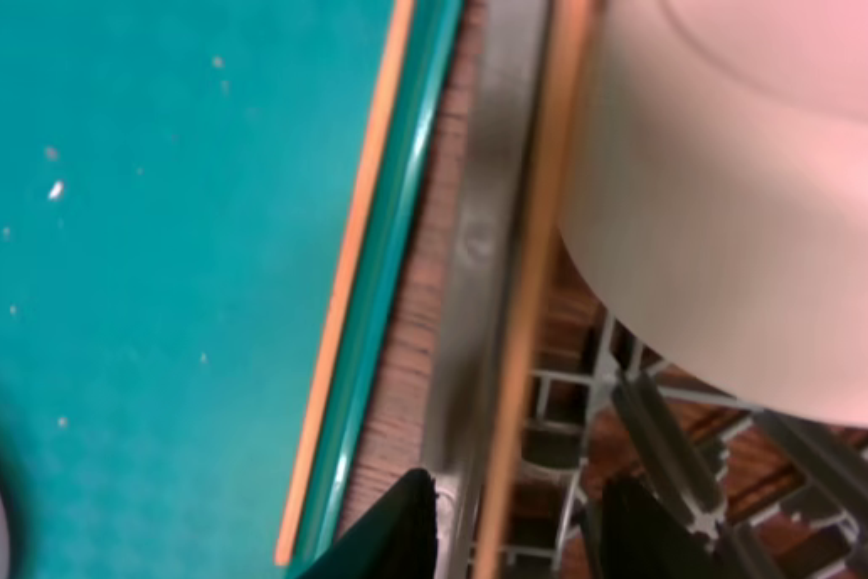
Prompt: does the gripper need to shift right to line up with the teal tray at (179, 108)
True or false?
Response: False.

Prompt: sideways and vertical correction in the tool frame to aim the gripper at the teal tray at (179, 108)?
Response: Left: 11.4 cm, then up: 5.4 cm.

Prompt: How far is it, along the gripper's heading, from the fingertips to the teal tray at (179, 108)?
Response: 11.9 cm.

